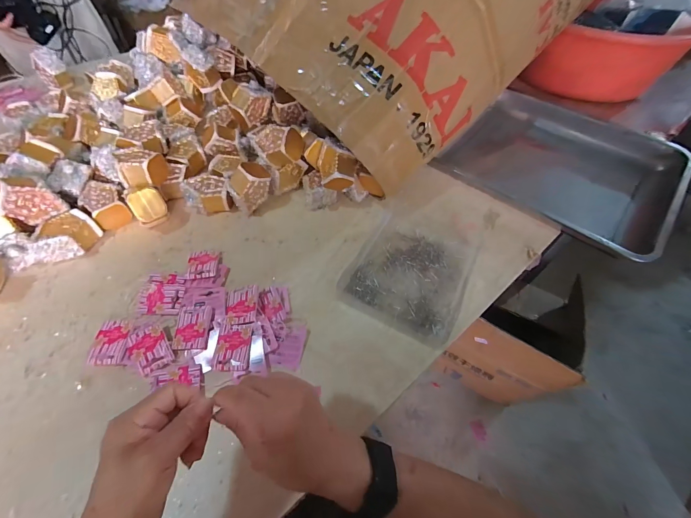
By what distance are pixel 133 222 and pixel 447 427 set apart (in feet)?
4.258

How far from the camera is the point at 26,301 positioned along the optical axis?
0.485 meters

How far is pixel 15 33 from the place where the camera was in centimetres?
100.6

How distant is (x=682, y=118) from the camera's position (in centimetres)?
113.5

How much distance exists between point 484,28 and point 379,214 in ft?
1.113

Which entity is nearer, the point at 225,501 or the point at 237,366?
the point at 225,501

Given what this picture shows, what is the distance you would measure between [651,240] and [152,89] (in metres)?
1.155

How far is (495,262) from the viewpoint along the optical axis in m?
0.577

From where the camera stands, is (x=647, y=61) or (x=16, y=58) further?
(x=16, y=58)

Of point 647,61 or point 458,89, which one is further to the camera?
point 647,61

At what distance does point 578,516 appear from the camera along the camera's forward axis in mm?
1266

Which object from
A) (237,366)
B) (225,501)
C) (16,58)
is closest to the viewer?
(225,501)

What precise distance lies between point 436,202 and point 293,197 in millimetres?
294

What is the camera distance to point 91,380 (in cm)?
41.7

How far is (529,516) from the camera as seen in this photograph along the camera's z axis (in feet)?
4.025

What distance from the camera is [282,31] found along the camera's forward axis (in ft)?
1.681

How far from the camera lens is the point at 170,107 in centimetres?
70.6

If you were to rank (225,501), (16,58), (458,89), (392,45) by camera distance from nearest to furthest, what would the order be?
(225,501), (392,45), (458,89), (16,58)

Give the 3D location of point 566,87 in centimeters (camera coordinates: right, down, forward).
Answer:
(67.7, -52.8, 96.7)

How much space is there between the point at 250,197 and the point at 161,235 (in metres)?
0.173

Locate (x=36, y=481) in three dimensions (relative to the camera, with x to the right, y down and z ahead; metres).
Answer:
(-0.347, 0.251, 0.355)

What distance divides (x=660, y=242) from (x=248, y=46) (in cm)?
91.4

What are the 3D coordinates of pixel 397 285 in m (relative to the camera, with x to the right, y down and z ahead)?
(0.086, 0.044, 0.524)
